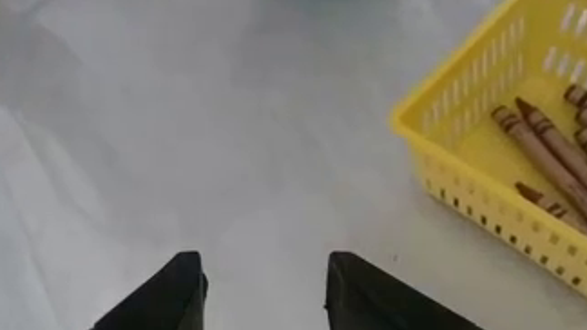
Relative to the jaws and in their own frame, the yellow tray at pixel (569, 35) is 15.8 cm to the right, 2.5 cm up and 18.4 cm forward.
